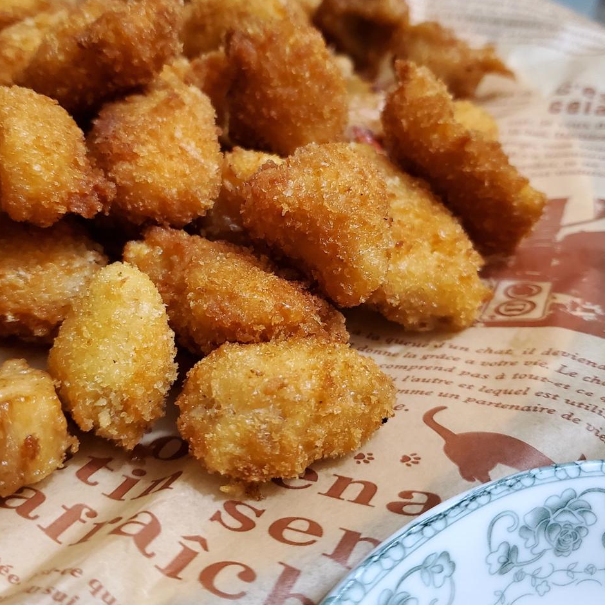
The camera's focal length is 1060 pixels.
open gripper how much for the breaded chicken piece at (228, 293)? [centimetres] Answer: 2.2
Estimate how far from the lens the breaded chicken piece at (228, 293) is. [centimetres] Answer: 20.3
